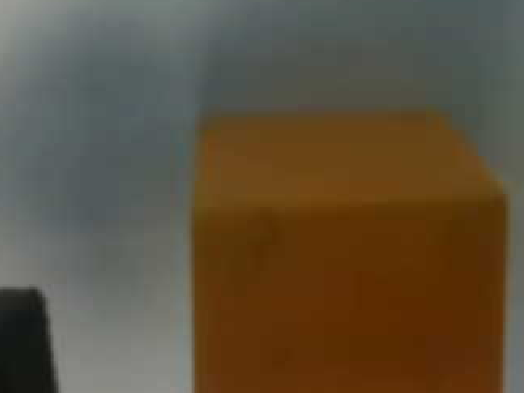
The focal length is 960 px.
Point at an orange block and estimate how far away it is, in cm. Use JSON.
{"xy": [350, 231], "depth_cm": 11.3}
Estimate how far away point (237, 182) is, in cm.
12.1
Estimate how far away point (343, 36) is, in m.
0.150
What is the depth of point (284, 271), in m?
0.113
